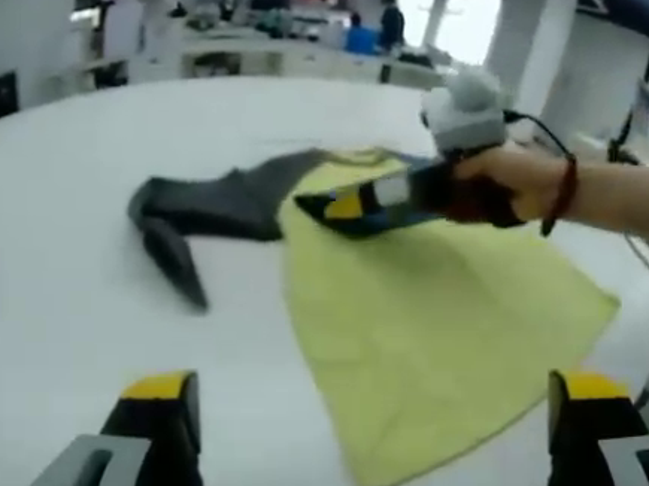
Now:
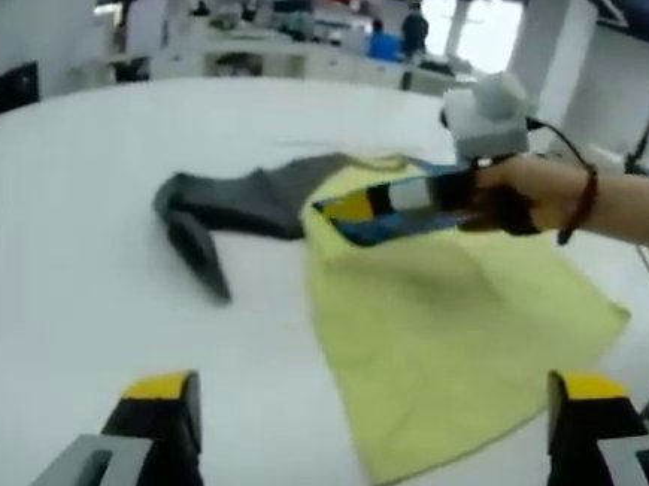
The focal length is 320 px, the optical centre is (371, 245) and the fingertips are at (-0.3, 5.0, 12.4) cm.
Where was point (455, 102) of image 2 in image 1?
[432, 100]
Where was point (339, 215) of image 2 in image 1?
[317, 214]
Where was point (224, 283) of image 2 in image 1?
[200, 290]
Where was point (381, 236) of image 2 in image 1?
[361, 233]
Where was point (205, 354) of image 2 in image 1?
[187, 358]
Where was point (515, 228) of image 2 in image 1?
[497, 220]
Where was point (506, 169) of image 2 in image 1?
[485, 161]
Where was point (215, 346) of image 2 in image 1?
[196, 352]
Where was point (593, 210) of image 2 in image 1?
[574, 200]
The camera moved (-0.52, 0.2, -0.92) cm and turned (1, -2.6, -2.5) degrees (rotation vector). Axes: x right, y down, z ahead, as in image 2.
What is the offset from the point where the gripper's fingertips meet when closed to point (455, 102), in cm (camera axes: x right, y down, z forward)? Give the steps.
Same point in image 1: (432, 100)
Lens distortion: too large to triangulate
Estimated depth ≈ 24.5 cm
Right of the camera ≈ 7.1 cm
Down from the camera ≈ -12.2 cm
Offset = (right, down, depth) − fingertips = (7.1, -12.2, 24.5) − (-0.3, 5.0, 12.4) = (7.4, -17.2, 12.1) cm
Would the fingertips close on that exact spot? no
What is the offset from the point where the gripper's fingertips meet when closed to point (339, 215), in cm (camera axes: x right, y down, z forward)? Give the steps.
Same point in image 1: (317, 214)
Lens distortion: small
With the camera's turn undone = (317, 214) rotated by (-1, 2.6, 2.5) degrees = (333, 218)
Disparity in x = 333 − 339 = -6 px, too small to triangulate
Estimated depth ≈ 29.5 cm
Right of the camera = (x − centre x) × depth ÷ focal length = (339 − 371) × 29.5 ÷ 320 = -3.0 cm
Down from the camera = (y − centre y) × depth ÷ focal length = (215 − 245) × 29.5 ÷ 320 = -2.8 cm
Offset = (right, down, depth) − fingertips = (-3.0, -2.8, 29.5) − (-0.3, 5.0, 12.4) = (-2.7, -7.8, 17.1) cm
Would the fingertips close on that exact spot? no
